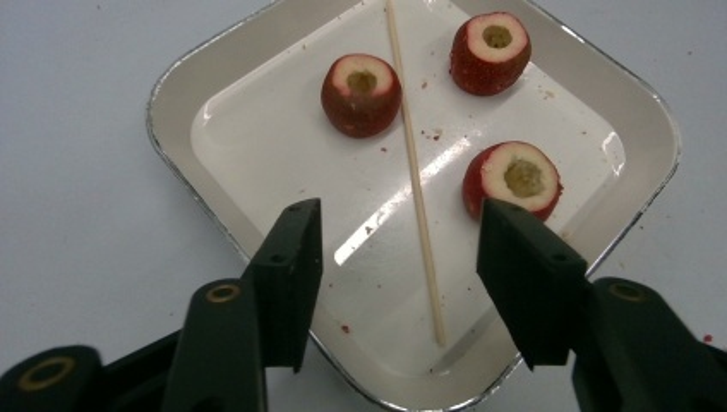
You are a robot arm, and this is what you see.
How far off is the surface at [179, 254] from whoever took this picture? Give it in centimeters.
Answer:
The camera is 13 cm from the surface at [179, 254].
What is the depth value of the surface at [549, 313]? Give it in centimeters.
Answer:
Roughly 6 cm.
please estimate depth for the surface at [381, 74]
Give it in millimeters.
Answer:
About 133 mm.
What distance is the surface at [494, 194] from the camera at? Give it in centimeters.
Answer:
About 12 cm from the camera.
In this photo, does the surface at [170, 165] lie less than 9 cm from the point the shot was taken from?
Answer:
no
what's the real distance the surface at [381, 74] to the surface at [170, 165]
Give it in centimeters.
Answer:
Looks like 8 cm.
